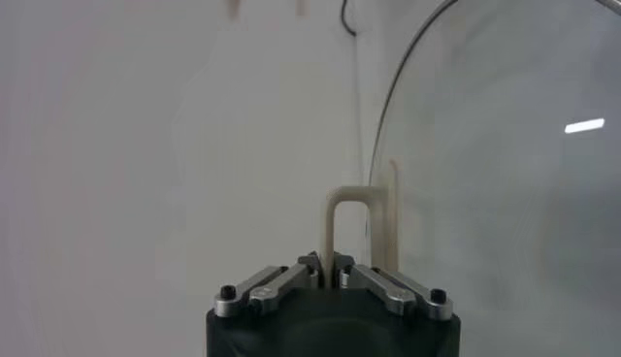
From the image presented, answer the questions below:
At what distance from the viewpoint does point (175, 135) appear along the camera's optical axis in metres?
0.572

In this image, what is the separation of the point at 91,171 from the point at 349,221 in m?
0.467

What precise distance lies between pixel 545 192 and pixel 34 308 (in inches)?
28.68

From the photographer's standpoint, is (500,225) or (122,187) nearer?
(500,225)

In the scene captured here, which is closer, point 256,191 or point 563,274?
point 563,274

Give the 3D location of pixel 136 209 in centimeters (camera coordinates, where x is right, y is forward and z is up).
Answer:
(-31.0, 55.9, -5.1)

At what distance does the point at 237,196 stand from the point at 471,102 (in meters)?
0.429

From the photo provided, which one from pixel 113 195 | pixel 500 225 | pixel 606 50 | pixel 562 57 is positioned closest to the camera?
pixel 606 50

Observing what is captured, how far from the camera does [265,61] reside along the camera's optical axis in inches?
23.38

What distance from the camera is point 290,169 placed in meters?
0.588

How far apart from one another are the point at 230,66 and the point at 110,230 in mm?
361

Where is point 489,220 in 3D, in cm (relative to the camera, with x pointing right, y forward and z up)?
(12.9, 23.0, -3.0)

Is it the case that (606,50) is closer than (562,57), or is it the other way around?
(606,50)

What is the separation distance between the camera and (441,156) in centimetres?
29.5

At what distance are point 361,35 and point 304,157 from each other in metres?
0.237

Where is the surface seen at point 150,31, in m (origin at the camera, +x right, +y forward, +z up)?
(-0.296, 0.580, 0.272)

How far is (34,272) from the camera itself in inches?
21.18

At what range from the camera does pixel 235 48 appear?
23.25 inches

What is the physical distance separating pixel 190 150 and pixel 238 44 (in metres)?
0.217

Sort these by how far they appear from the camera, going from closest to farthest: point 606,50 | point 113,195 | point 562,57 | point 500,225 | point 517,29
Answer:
point 606,50 → point 562,57 → point 517,29 → point 500,225 → point 113,195

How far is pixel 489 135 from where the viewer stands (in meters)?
0.226

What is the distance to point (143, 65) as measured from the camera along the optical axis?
574 millimetres

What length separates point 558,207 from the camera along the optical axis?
0.173 metres
